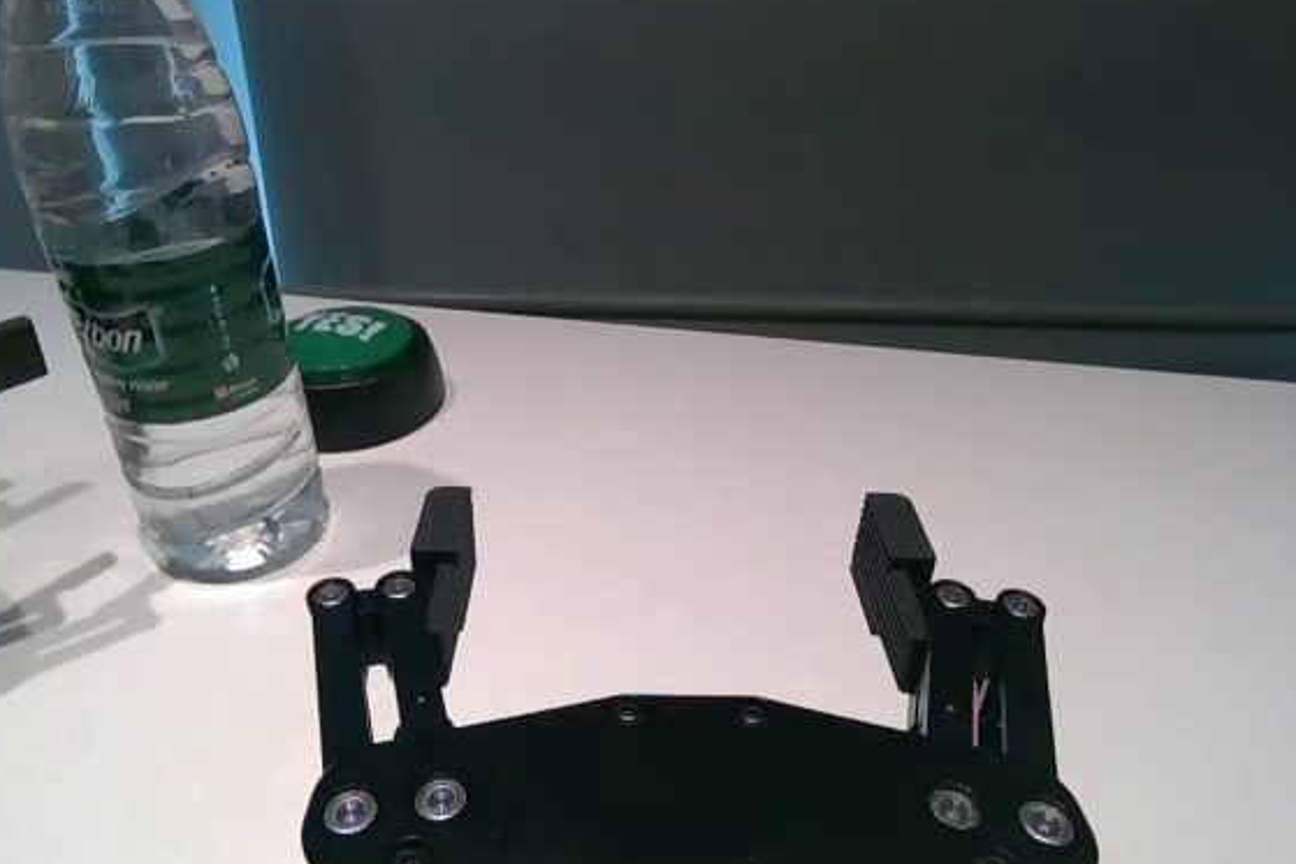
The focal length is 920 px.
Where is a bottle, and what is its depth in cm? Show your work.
Location: (124, 121)
Edges: (40, 233), (249, 163)
Size in the image = √((249 - 40)² + (233 - 163)²) = 220 px
Physical size ≈ 6.0 cm
Depth = focal length × physical size / size in the image = 920 × 6.0 / 220 = 25.1 cm
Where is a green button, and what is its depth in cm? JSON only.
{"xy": [339, 346], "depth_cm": 39.3}
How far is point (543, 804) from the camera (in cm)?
10.2
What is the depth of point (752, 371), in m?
0.446
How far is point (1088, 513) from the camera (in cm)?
34.7
